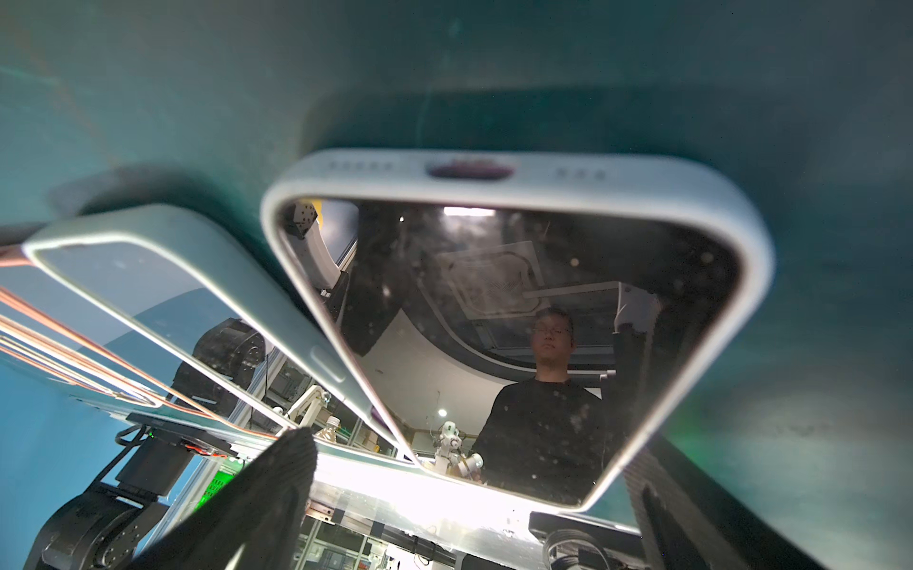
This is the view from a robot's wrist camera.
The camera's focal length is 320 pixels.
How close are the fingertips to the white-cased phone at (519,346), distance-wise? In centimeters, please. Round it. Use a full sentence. Measured at the fingertips, my distance to the white-cased phone at (519,346) is 4 centimeters.
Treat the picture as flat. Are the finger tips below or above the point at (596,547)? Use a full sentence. In the picture, the finger tips are above the point at (596,547).
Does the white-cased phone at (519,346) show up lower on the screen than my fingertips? No.
